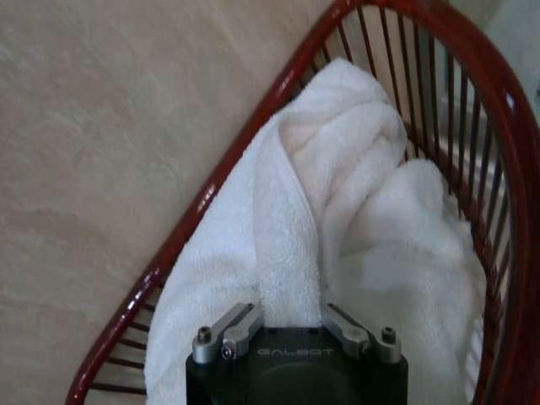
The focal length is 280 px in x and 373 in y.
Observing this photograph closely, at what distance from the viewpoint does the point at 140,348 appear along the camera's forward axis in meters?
0.28

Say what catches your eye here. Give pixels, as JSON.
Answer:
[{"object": "white towel", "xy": [337, 210]}]
